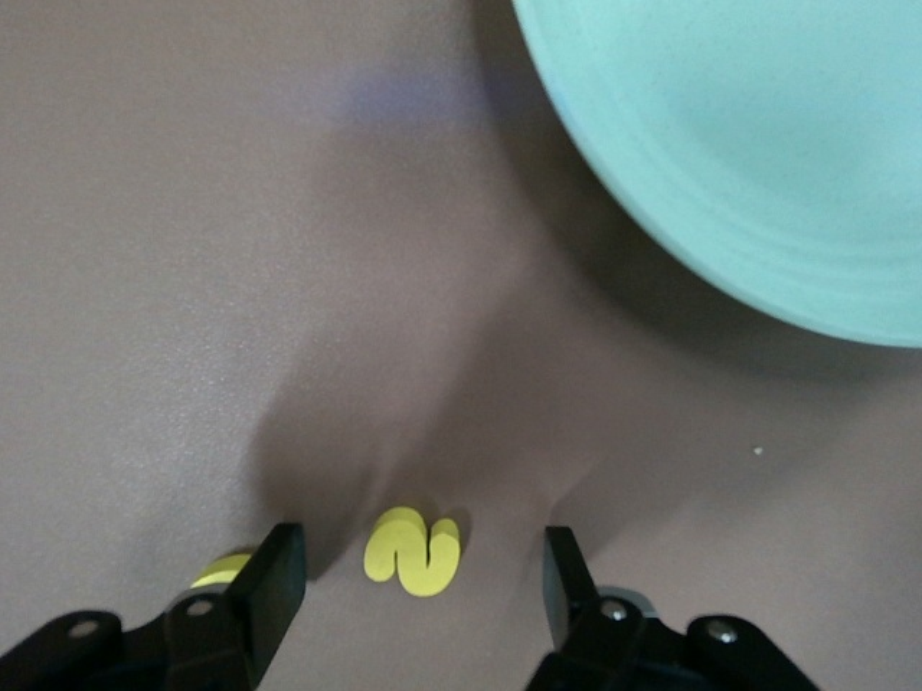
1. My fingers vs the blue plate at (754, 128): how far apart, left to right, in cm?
7.9 right
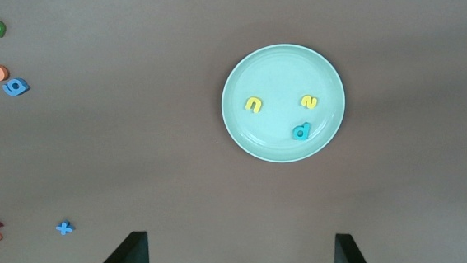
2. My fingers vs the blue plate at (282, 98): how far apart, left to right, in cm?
4.3 right
